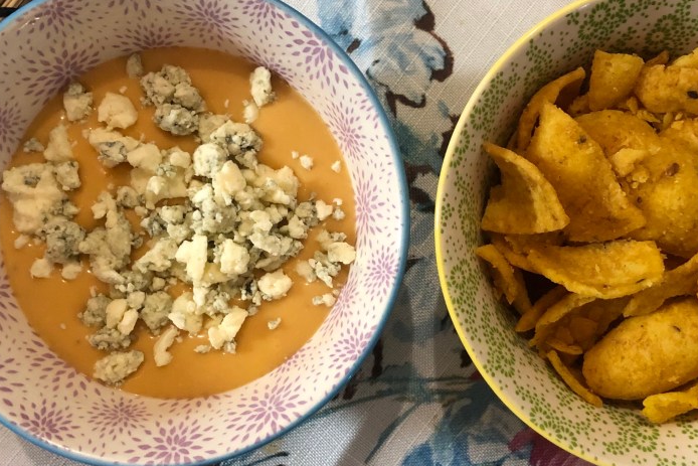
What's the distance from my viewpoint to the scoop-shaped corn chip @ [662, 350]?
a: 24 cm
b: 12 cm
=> a
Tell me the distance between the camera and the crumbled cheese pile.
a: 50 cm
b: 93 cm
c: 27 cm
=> c
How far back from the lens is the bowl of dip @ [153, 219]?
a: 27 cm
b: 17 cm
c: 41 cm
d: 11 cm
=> a
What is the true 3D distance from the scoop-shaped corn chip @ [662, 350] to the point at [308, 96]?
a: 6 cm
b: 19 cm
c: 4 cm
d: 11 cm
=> d
